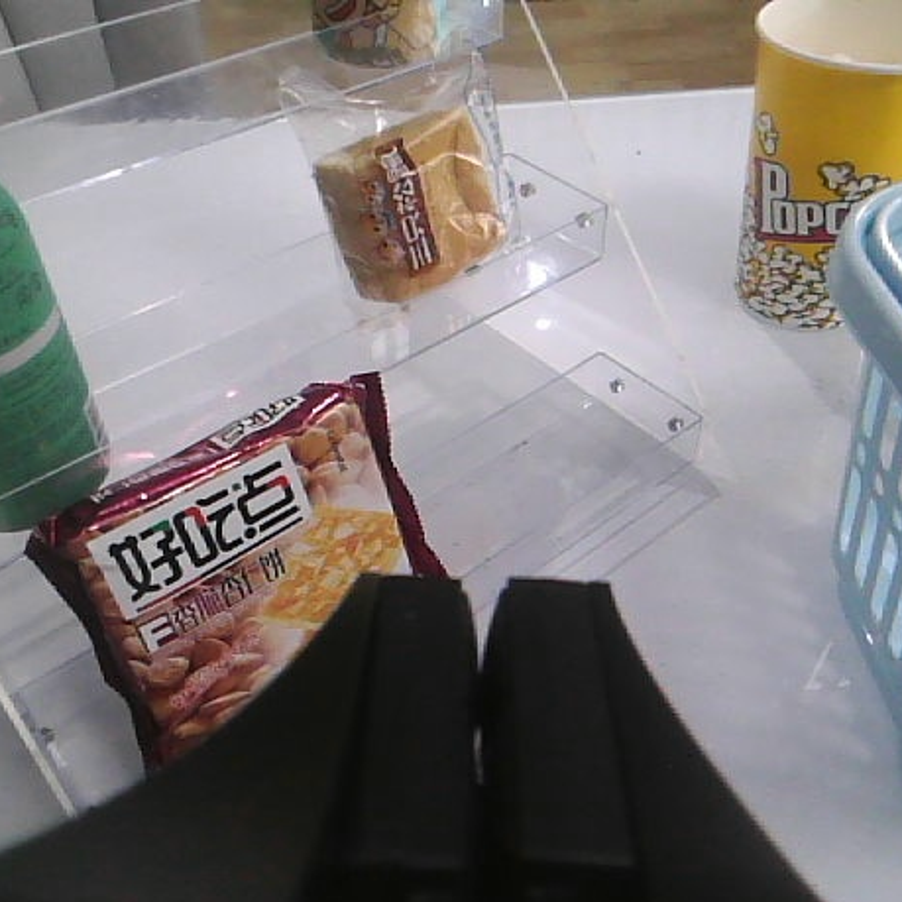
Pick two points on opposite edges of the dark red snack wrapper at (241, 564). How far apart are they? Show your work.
Actual size ~ 13.4 cm
Edge pixels: (94, 648), (397, 477)
Size in pixels = sqrt((397 - 94)**2 + (648 - 477)**2) = 348 px
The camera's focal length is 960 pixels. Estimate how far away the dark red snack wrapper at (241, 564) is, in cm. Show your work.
Distance = focal length * actual size / size in pixels = 960 * 13.4 / 348 = 37.0 cm
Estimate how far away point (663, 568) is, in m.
0.482
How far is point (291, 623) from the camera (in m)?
0.393
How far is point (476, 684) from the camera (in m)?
0.096
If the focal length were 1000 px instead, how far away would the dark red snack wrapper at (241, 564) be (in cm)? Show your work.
Distance = focal length * actual size / size in pixels = 1000 * 13.4 / 348 = 38.5 cm
